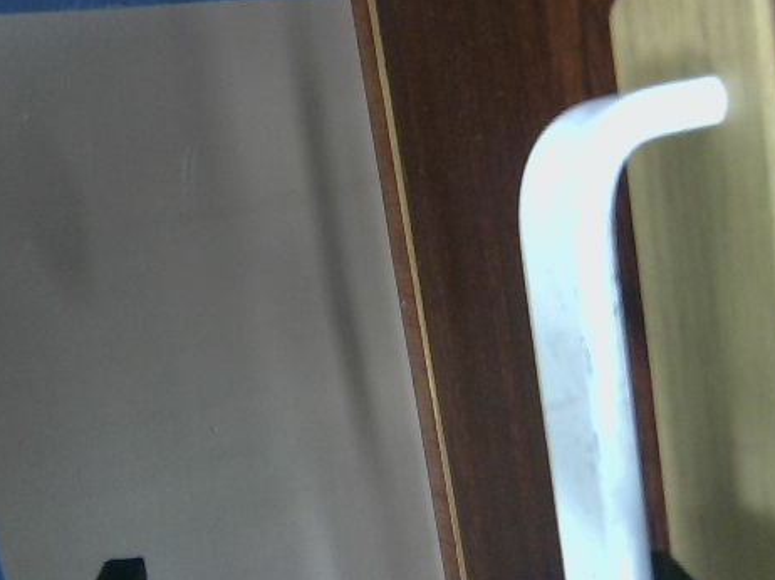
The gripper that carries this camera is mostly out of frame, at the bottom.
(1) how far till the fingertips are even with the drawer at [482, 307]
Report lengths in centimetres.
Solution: Approx. 8.2 cm.
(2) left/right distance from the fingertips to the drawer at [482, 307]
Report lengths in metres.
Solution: 0.037 m to the right.
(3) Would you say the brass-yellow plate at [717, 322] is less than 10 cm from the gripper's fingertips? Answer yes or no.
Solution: Yes.
